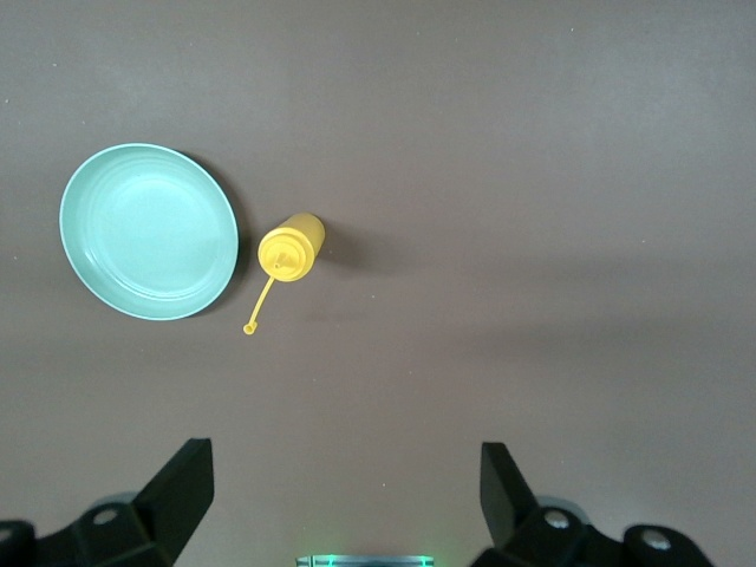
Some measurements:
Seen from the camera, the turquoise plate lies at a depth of 20.7 inches.
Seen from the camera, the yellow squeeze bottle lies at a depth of 15.0 inches.
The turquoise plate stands 0.9 inches high.
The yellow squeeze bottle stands 6.1 inches high.
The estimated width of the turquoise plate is 7.8 inches.
